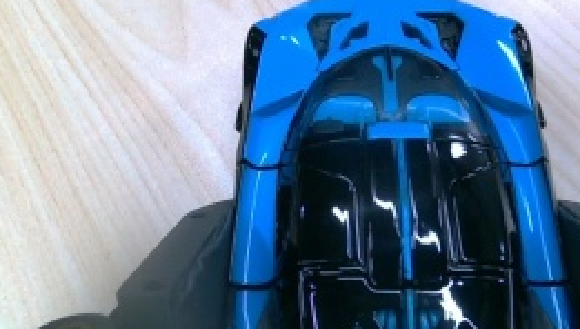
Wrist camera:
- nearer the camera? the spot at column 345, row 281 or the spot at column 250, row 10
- The spot at column 345, row 281.
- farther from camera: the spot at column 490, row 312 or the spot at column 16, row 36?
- The spot at column 16, row 36.
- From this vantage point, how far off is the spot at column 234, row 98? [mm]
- 141 mm.
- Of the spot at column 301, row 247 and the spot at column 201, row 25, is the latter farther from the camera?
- Yep.
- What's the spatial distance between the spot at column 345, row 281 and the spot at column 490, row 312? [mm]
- 21 mm.
